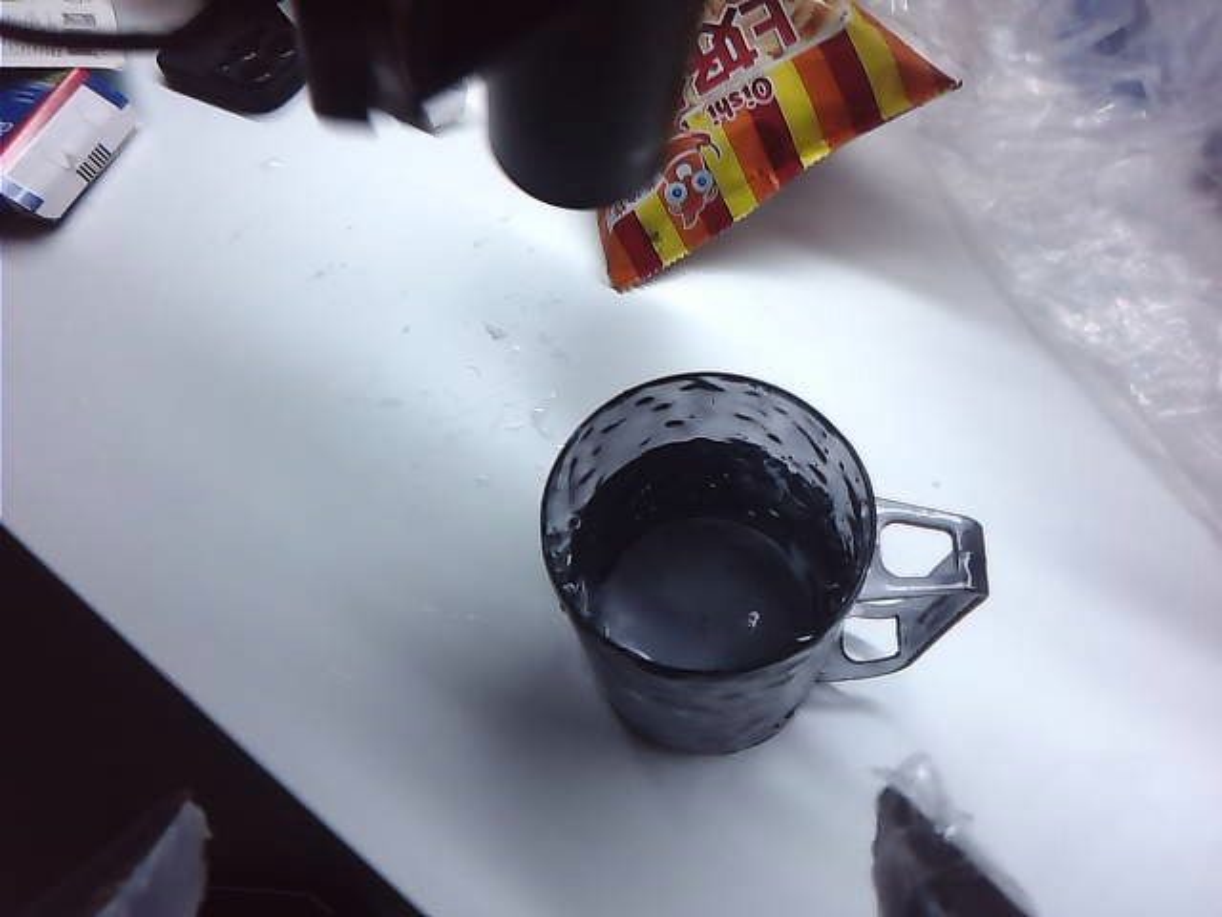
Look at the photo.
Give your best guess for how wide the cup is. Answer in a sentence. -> The true width of the cup is 74 millimeters.
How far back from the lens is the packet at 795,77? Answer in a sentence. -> Looking through the camera, the packet at 795,77 is about 328 millimeters away.
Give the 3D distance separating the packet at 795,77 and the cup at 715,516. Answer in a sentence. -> The distance separating the packet at 795,77 and the cup at 715,516 is roughly 173 millimeters.
